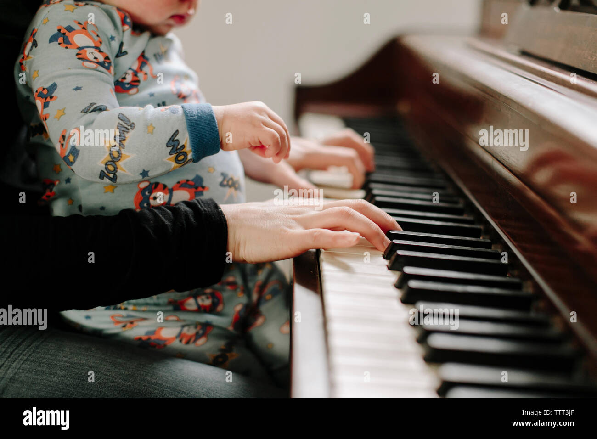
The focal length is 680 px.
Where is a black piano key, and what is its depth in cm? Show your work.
Pixel: (500, 351)
Endpoints: (423, 345), (578, 357)
Size in pixels = √((578 - 423)² + (357 - 345)²) = 155 px
Real size ≈ 9.9 cm
Distance from the camera = focal length · real size / size in pixels = 680 · 9.9 / 155 = 43.4 cm
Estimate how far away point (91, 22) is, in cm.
55.8
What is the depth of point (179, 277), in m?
0.519
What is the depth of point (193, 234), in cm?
52.1
